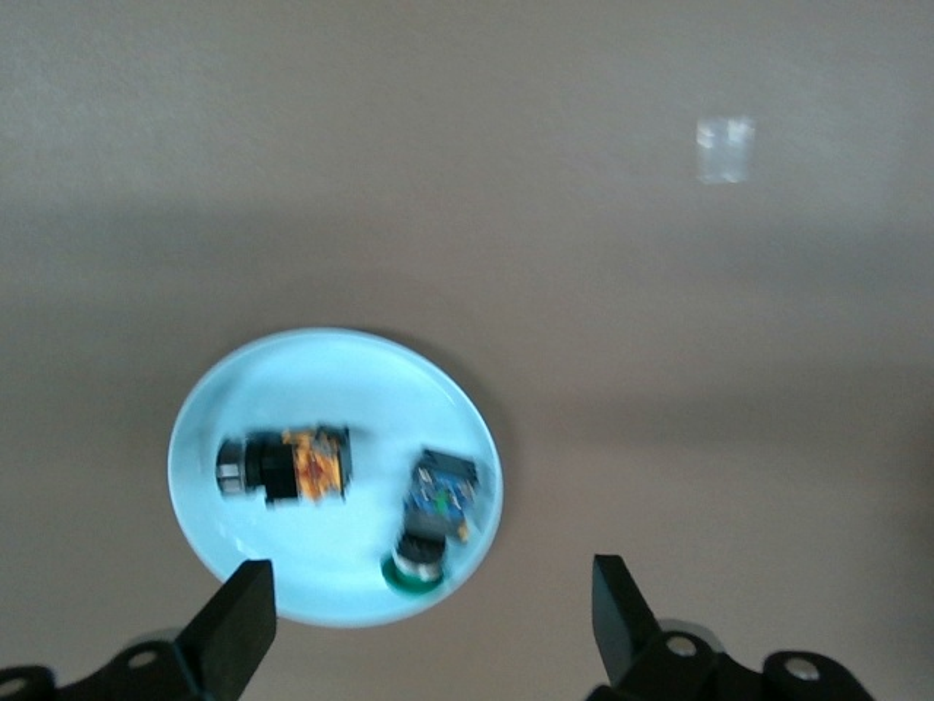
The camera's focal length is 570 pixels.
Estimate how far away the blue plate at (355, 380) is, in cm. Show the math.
Real size ~ 18.7 cm
Opposite edges: (193, 391), (480, 562)
Size in pixels = sqrt((480 - 193)**2 + (562 - 391)**2) = 334 px
Depth = focal length * real size / size in pixels = 570 * 18.7 / 334 = 31.9 cm
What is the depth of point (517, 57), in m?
0.27
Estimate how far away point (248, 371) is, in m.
0.31
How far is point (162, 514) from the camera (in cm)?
34.3
